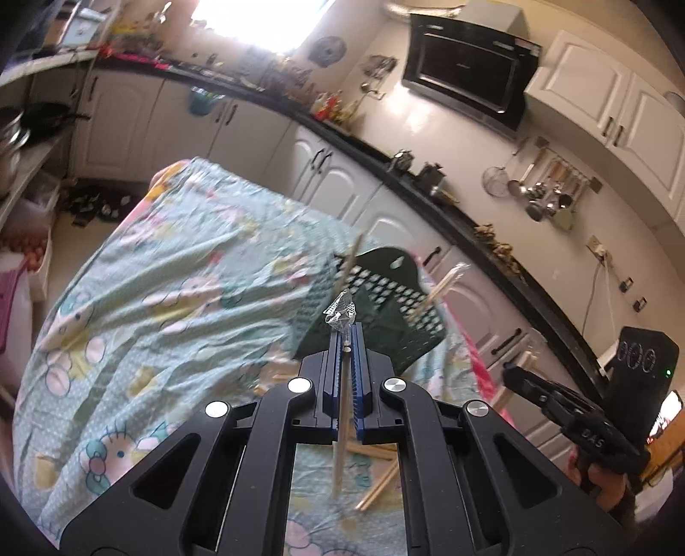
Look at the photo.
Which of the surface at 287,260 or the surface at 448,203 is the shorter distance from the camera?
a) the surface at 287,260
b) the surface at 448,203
a
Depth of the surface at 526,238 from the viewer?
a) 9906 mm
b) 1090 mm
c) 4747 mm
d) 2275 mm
b
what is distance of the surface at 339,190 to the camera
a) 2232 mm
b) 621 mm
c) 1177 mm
c
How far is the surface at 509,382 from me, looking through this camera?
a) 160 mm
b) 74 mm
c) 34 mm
a
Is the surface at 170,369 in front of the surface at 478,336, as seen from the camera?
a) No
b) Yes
b
